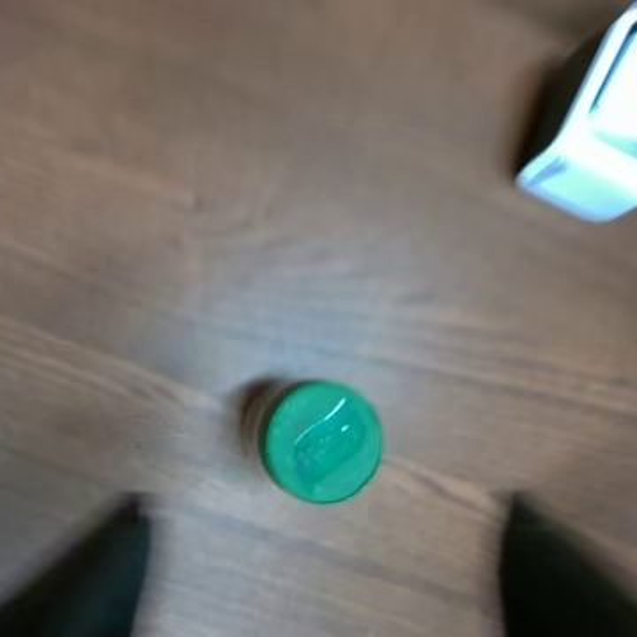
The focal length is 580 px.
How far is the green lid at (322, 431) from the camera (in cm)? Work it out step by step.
Actual size ≈ 6.3 cm
Endpoints: (322, 383), (322, 503)
Size in the image = 503 − 383 = 120 px
Distance from the camera = focal length × actual size ÷ size in the image = 580 × 6.3 ÷ 120 = 30.4 cm
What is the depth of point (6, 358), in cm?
34.9
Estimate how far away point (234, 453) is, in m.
0.377
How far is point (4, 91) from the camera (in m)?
0.365
